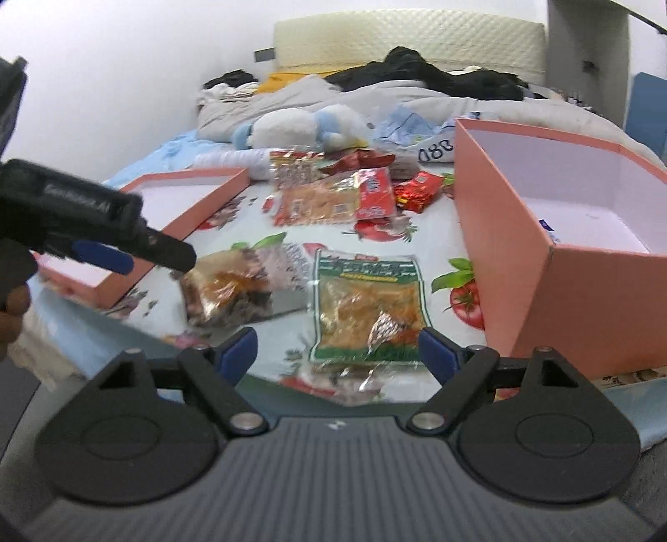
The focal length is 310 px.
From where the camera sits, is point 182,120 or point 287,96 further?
point 182,120

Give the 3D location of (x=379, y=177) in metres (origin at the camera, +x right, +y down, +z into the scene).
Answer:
(0.062, -0.121, 0.444)

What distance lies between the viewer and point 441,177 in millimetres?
459

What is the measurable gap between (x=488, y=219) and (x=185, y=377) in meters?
0.237

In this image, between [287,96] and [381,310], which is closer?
[381,310]

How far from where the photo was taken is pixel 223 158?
21.25 inches

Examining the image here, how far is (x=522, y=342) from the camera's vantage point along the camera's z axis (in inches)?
6.07

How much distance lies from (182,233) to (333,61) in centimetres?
182.7

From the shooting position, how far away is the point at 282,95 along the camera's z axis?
3.385 feet

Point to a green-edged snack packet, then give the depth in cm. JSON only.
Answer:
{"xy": [367, 308], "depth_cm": 24.3}

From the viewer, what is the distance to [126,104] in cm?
120.1

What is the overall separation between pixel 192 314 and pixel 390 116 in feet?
1.843

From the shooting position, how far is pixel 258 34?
176.8cm

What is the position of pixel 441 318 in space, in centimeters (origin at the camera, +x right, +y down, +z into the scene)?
(8.8, 5.0, 24.9)

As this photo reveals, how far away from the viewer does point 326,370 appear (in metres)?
0.217

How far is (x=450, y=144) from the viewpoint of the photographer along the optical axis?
0.510m

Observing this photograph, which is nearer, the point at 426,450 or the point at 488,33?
the point at 426,450

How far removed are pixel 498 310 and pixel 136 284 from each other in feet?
1.253
